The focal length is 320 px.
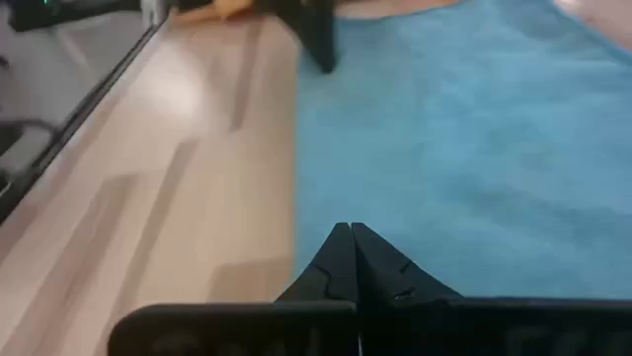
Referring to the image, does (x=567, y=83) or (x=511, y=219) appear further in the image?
(x=567, y=83)

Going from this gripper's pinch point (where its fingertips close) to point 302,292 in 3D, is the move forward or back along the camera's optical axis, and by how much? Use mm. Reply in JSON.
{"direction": "back", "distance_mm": 48}

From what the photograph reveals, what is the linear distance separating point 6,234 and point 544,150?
11.42 inches

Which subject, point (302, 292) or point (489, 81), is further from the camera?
point (489, 81)

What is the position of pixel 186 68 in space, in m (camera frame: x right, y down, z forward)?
(-0.123, -0.103, 0.299)

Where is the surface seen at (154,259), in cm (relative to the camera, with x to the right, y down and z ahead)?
(-7.6, 3.8, 15.0)

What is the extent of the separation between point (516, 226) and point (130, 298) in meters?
0.17

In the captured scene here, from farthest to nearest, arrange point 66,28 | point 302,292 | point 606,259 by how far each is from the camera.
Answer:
point 66,28 > point 606,259 > point 302,292

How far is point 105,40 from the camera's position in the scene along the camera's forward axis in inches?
15.99

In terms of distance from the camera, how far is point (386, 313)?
0.210 ft

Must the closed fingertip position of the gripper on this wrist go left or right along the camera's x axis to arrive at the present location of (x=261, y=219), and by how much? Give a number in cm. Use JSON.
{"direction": "left", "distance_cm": 3.8}

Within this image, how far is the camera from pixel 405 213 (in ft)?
0.47

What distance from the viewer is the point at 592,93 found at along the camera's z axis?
173mm

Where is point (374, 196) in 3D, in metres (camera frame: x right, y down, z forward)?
(0.027, 0.008, 0.152)

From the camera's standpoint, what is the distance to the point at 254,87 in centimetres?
25.0

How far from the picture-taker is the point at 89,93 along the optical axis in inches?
11.73

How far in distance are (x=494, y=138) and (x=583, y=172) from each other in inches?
1.56

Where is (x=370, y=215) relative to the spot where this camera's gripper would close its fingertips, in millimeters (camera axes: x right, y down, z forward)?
(14, -2, 36)

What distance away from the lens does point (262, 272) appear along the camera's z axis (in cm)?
13.6

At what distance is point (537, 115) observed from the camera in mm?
169

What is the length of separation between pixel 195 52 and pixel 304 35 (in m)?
0.16

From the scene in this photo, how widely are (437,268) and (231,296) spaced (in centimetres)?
8.3

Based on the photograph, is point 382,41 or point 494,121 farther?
point 382,41

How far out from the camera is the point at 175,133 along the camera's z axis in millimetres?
223

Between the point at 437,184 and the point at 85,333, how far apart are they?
164 millimetres

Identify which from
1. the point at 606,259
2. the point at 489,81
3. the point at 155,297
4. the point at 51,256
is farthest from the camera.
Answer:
the point at 489,81

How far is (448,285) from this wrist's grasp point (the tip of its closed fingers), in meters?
0.04
